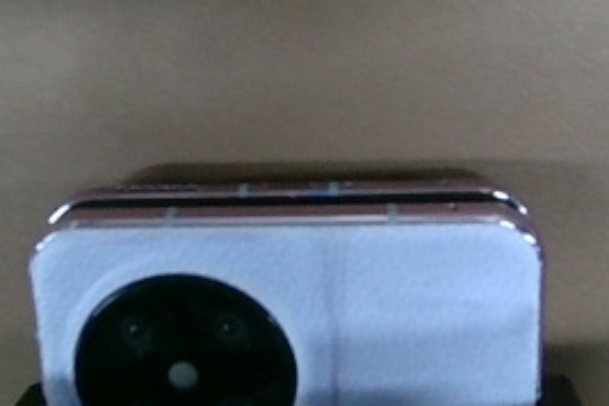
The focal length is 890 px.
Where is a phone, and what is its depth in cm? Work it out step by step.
Location: (290, 359)
Edge pixels: (46, 399), (534, 399)
Size in the image = 534 - 46 = 488 px
Physical size: about 7.2 cm
Depth = focal length * physical size / size in the image = 890 * 7.2 / 488 = 13.1 cm
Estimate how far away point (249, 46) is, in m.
0.139
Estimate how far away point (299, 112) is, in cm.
14.2
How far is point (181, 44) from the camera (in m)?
0.139
